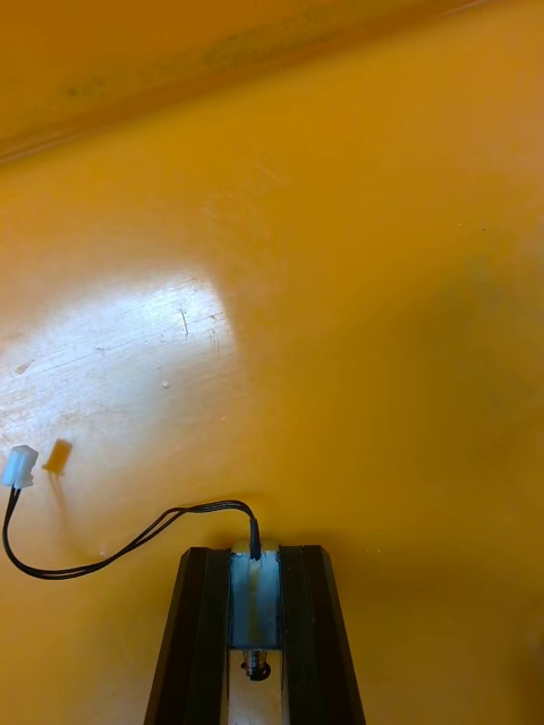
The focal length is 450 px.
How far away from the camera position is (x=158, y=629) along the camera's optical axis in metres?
0.106

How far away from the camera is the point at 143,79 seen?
0.106 meters

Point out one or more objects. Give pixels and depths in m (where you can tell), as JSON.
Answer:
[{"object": "white plug", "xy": [19, 465], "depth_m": 0.106}, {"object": "black cable", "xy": [125, 546]}]

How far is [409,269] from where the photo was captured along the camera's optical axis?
0.108m

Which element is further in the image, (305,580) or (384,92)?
(384,92)

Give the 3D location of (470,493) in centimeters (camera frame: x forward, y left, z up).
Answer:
(10.5, -5.0, -3.4)

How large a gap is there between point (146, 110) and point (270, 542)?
11.1 centimetres

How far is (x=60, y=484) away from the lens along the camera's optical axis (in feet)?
0.357

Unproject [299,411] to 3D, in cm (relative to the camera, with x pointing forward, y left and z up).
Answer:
(10.7, -0.9, -1.4)

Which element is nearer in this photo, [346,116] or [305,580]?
[305,580]

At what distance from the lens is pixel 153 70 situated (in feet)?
0.344

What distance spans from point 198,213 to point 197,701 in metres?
0.098

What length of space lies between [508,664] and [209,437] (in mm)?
87

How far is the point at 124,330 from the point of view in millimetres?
110

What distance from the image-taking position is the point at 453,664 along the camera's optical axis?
103mm

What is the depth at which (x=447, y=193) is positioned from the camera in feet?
0.355

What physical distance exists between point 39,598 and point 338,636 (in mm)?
75
